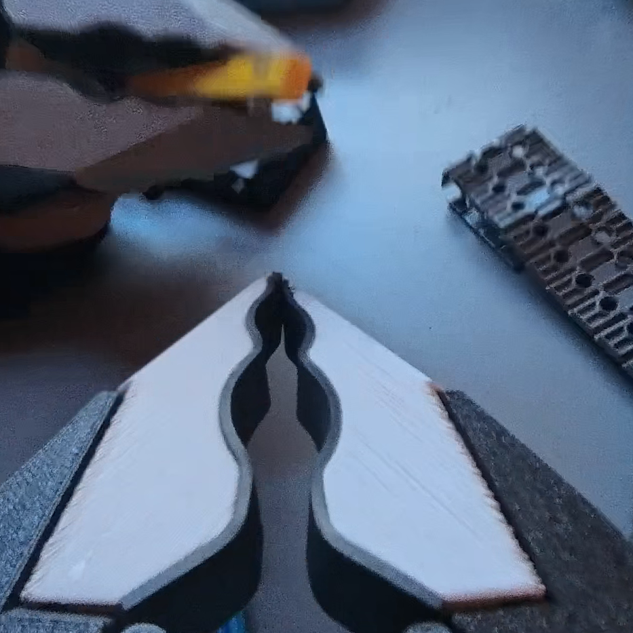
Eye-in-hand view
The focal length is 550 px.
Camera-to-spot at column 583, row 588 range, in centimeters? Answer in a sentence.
The distance between the lens and the spot at column 583, row 588 is 6.6 centimeters.
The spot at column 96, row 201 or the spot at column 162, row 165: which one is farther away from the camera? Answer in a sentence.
From the camera's viewpoint, the farther of the spot at column 96, row 201 and the spot at column 162, row 165 is the spot at column 96, row 201.
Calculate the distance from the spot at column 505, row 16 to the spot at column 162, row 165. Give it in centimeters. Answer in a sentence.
The 3D distance between the spot at column 505, row 16 and the spot at column 162, row 165 comes to 24.2 centimeters.
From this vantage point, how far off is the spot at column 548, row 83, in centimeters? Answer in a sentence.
In camera coordinates, the spot at column 548, row 83 has a depth of 26.5 centimeters.
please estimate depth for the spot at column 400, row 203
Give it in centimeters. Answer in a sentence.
Measured from the camera, the spot at column 400, row 203 is 25.2 centimeters away.
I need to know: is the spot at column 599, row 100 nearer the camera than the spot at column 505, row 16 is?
Yes
